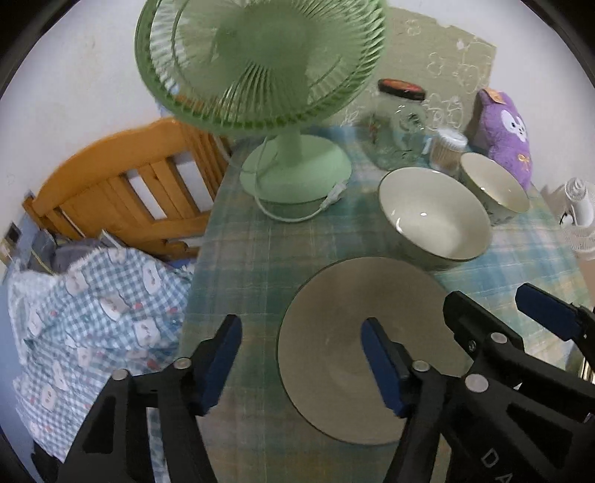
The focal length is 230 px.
Input: Tell me which of the spot at (319, 343) and the spot at (179, 204) sits nearer to the lens.
Output: spot at (319, 343)
Input: Is the distance from the camera to the spot at (439, 191) greater than the distance to the spot at (158, 223)? True or false?
Output: False.
Input: Tell me the distance between the camera and the spot at (314, 429). [millimetres]
Output: 154
Input: How far does the spot at (346, 71) lie from the point of view of this shot? [millimetres]
Output: 140
Input: Tell me the distance from the viewpoint to the spot at (366, 100). [millimetres]
Output: 342
Input: Estimate, in the real 3D scene, the distance from the spot at (366, 100) to the spot at (319, 343). [millimetres]
Output: 421
